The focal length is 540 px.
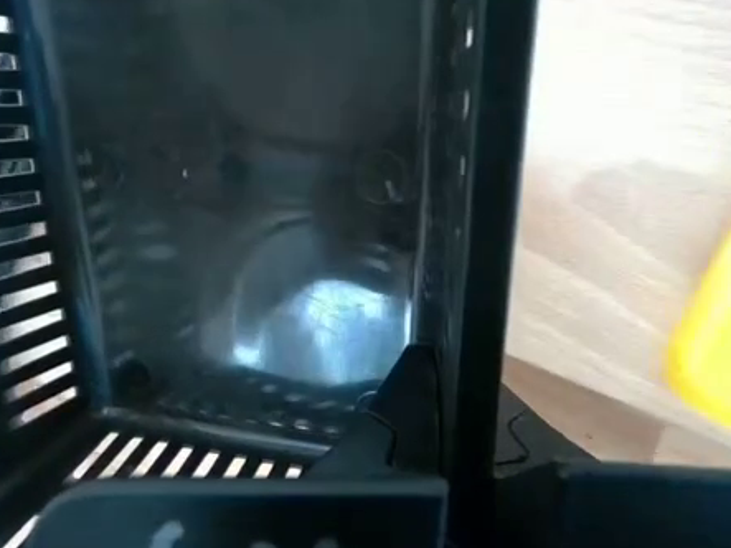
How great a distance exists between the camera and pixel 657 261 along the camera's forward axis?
0.157 m

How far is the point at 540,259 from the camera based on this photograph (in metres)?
0.171

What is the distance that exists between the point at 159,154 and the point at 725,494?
0.398 ft

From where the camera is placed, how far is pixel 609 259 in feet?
0.534

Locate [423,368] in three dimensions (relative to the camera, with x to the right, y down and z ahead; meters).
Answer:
(0.010, 0.016, 0.091)

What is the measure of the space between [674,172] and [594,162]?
2.2cm

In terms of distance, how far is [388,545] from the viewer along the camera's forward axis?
35 mm

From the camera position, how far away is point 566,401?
20.0cm

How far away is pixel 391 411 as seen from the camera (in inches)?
2.90

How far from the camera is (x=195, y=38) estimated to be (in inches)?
4.40

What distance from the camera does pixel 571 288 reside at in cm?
16.7

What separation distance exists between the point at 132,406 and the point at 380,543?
0.412 feet

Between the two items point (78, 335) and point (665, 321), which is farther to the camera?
point (665, 321)

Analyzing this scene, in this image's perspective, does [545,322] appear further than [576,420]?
No

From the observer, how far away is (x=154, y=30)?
0.368 ft

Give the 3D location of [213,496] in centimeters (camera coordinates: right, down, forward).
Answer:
(-1.0, 1.4, 3.4)

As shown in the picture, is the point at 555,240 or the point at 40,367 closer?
the point at 40,367

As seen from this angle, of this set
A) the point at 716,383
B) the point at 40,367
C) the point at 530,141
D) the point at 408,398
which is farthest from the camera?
the point at 530,141

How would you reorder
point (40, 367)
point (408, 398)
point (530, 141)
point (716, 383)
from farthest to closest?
point (530, 141)
point (716, 383)
point (40, 367)
point (408, 398)

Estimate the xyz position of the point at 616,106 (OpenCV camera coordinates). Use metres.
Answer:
(0.078, -0.052, 0.166)

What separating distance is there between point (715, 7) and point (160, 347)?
0.186m

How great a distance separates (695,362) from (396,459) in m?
0.128

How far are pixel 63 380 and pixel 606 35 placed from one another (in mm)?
186
